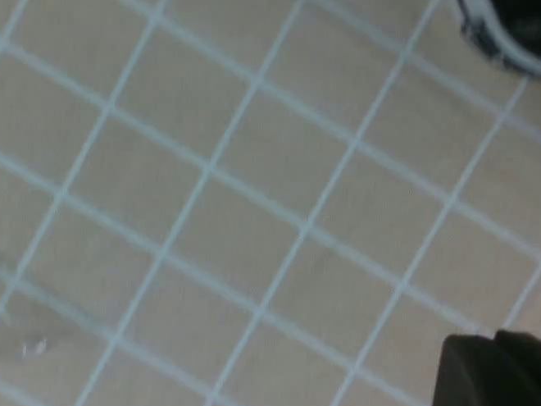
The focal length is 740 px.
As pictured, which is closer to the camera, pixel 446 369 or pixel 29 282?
pixel 446 369

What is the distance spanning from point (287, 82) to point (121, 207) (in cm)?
8.6

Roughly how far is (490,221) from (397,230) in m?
0.040

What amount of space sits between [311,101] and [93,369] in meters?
0.145

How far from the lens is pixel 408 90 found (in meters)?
0.315

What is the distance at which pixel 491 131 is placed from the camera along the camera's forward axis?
321 millimetres

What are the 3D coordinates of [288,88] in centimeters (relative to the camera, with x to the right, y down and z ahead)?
(0.7, -4.7, 30.8)

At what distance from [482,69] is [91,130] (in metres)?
0.164

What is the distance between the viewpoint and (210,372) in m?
0.314

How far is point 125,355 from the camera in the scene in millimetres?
308

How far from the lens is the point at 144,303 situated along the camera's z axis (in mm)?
308

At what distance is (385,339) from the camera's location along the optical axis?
0.323 metres

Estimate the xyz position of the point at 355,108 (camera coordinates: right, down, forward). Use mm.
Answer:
(35, -39, 313)

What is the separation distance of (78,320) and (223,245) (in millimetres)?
69

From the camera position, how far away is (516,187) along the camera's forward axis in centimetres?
32.5

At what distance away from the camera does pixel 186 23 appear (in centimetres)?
30.0

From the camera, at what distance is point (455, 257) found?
32.5 cm

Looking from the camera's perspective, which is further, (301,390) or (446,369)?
(301,390)

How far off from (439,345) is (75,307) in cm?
15.7

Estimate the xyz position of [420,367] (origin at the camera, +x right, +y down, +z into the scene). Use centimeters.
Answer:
(6.4, 7.1, 32.6)
